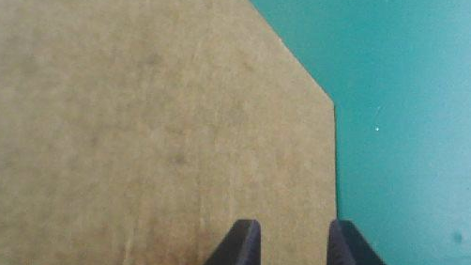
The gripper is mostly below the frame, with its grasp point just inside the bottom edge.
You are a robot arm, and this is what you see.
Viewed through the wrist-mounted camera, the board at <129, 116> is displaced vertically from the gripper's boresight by 1.6 inches up.
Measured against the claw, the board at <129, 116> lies left.
